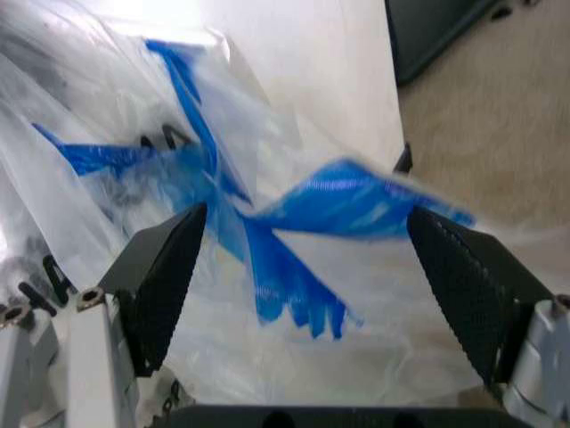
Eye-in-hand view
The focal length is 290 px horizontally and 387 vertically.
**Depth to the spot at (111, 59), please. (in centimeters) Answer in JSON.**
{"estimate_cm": 23.8}

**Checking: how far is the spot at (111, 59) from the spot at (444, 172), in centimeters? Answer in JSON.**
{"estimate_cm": 69.5}

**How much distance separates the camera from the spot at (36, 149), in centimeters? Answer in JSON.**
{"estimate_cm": 20.9}

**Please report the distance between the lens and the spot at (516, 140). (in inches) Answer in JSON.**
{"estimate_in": 25.7}

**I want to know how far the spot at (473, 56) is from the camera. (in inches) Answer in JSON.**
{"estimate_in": 33.8}

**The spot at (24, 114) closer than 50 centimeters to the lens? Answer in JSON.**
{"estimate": true}

